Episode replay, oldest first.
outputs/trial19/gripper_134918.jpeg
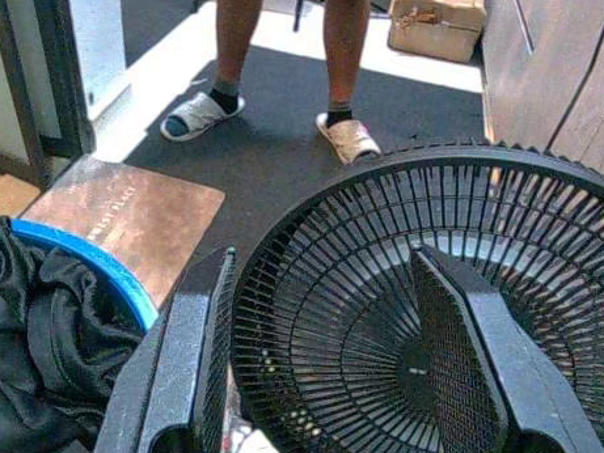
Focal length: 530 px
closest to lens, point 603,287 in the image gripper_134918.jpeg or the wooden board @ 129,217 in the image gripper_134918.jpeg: point 603,287 in the image gripper_134918.jpeg
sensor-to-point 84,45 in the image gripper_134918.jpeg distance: 110.9 cm
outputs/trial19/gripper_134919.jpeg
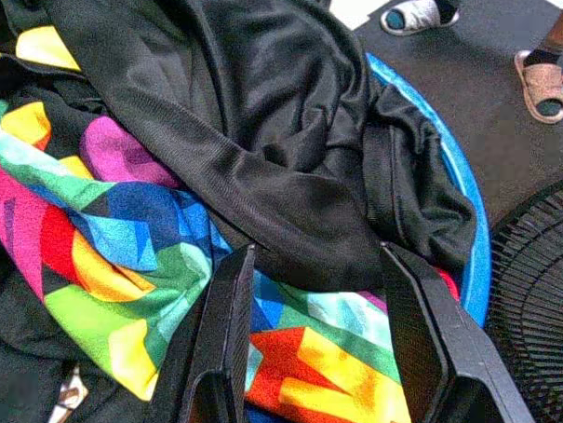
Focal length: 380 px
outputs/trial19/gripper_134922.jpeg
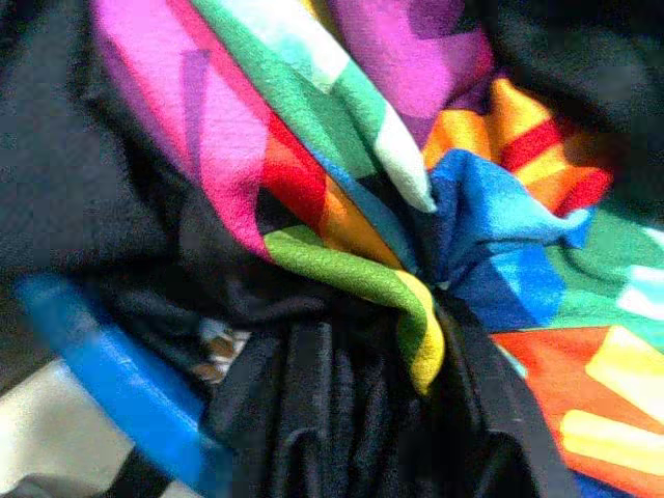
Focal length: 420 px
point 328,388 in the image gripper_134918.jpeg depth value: 44.3 cm
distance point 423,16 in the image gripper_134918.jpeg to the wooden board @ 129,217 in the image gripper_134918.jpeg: 121.5 cm
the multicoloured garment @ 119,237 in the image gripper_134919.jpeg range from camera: 12.5 cm
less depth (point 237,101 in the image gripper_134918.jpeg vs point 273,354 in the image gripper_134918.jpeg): point 273,354 in the image gripper_134918.jpeg
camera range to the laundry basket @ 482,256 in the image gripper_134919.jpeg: 21.6 cm
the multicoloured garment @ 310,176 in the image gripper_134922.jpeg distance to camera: 7.6 cm
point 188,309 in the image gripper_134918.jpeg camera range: 8.5 cm
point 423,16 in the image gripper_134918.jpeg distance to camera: 175.5 cm
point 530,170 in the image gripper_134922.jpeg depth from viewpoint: 9.6 cm
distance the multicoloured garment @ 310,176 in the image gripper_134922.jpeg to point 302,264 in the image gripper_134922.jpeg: 1.6 cm
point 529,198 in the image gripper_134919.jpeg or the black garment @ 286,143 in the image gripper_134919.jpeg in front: the black garment @ 286,143 in the image gripper_134919.jpeg
